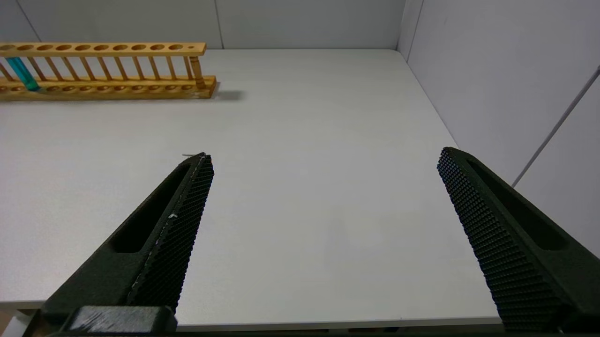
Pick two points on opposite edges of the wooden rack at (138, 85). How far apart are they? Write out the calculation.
Physical span ≈ 9.2 cm
Edges: (107, 43), (108, 99)
Apparent span = √((108 - 107)² + (99 - 43)²) = 56 px
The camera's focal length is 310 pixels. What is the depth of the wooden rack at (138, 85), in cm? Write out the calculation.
Depth = focal length · physical span / apparent span = 310 · 9.2 / 56 = 50.9 cm
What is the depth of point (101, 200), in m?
0.325
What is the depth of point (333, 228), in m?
0.335
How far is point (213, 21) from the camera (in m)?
0.700
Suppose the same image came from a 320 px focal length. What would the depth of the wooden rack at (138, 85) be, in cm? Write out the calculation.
Depth = focal length · physical span / apparent span = 320 · 9.2 / 56 = 52.6 cm
